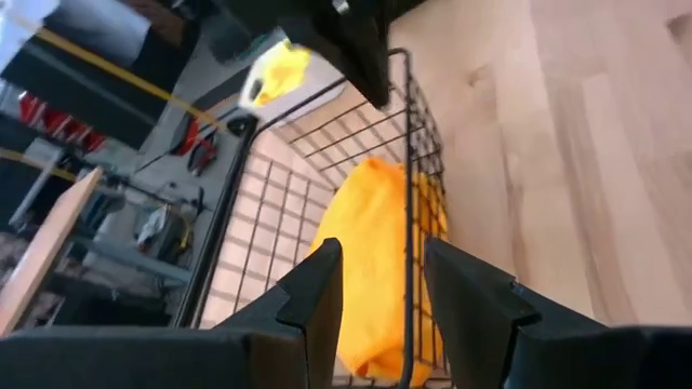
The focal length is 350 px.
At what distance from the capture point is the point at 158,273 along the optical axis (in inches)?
97.04

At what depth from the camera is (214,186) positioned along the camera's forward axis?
9.834 feet

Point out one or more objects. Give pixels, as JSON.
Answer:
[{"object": "basket wall", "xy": [413, 195]}]

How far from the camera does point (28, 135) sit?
2.702 meters

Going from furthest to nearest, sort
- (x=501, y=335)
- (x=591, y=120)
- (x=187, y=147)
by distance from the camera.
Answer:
(x=187, y=147)
(x=591, y=120)
(x=501, y=335)

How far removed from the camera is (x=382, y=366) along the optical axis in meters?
0.252

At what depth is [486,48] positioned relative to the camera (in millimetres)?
427

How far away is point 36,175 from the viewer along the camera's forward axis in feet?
8.806

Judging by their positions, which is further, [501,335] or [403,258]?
[403,258]

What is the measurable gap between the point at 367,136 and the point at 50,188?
3293mm

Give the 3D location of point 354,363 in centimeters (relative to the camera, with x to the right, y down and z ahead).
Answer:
(0.4, 12.0, 25.3)

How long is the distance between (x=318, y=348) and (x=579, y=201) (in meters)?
0.282

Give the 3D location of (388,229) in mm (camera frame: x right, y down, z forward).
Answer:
(34, 26, 297)

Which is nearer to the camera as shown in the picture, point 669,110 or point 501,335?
point 501,335

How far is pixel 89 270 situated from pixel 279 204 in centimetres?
263.2

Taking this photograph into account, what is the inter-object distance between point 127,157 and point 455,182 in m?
3.922

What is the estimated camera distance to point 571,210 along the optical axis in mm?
278

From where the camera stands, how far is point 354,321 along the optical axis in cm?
26.3
